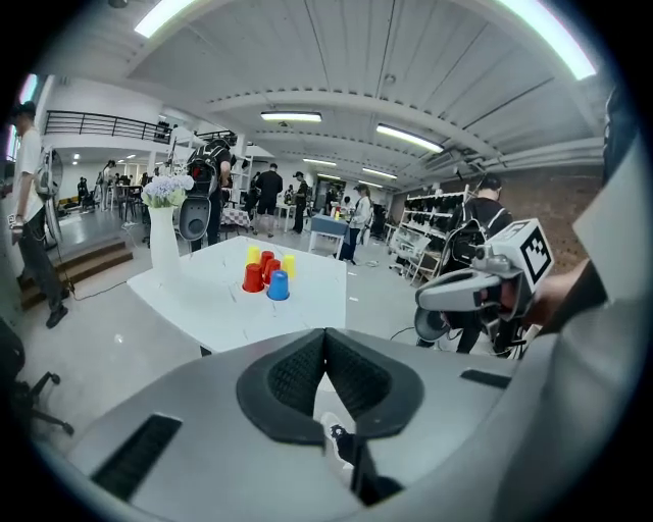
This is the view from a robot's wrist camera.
Measured in 3D, the distance from the spot at (x=379, y=120) to the spot at (x=233, y=330) is 3.69 meters.
Relative to the camera, the spot at (x=284, y=173) sits at a depth of 4.87 meters.
Between the spot at (x=206, y=304) and the spot at (x=379, y=120), the one more in the foreground is the spot at (x=206, y=304).
